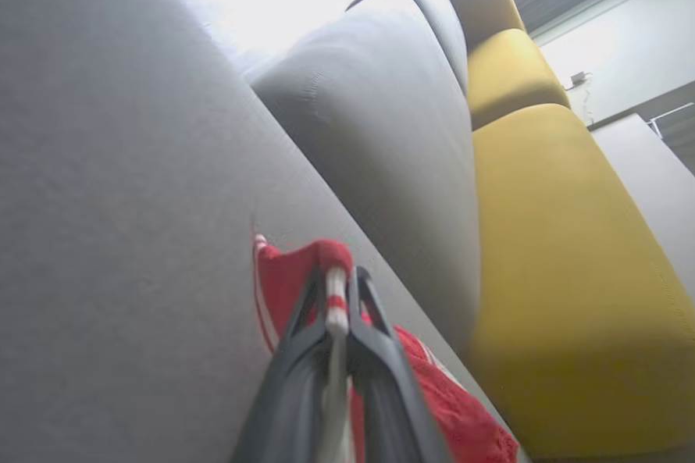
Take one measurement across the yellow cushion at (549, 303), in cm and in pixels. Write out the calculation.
Real size ~ 44.0 cm
Opposite edges: (468, 350), (656, 243)
Size in the image = sqrt((656 - 468)**2 + (350 - 243)**2) = 216 px
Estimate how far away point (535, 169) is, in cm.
109.3
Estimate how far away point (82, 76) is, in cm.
20.6
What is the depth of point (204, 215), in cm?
23.8
